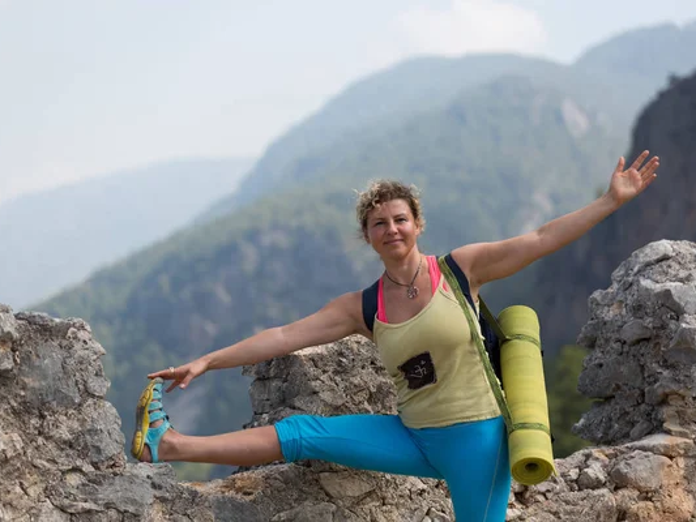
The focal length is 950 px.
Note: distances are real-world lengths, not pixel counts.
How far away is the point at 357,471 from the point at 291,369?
0.65 metres

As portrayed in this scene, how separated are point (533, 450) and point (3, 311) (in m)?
2.35

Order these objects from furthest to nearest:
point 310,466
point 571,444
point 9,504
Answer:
point 571,444 → point 310,466 → point 9,504

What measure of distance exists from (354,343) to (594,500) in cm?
154

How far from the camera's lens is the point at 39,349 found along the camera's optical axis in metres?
4.17

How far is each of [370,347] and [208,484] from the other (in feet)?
3.67

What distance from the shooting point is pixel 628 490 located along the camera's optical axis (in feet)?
16.9

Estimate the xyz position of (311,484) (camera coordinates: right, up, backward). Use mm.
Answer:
(-186, -1140, -4855)

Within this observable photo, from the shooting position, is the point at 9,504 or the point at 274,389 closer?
the point at 9,504

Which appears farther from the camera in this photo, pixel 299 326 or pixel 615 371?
pixel 615 371

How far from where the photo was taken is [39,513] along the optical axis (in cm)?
407

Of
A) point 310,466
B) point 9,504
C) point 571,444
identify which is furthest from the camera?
point 571,444

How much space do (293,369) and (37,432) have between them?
143 centimetres

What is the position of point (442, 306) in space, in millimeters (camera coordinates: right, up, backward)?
(419, -201, -4244)

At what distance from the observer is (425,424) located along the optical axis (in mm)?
4312

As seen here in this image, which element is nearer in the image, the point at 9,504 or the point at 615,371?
the point at 9,504

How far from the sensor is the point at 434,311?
13.9 ft

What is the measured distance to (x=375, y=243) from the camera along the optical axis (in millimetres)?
4378

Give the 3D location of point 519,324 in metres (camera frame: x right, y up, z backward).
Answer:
(0.83, -0.31, -4.62)

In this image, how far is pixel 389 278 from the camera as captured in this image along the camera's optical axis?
444cm

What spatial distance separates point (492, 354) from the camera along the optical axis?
455cm

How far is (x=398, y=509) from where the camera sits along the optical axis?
16.4ft

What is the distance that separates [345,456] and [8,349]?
5.15 feet
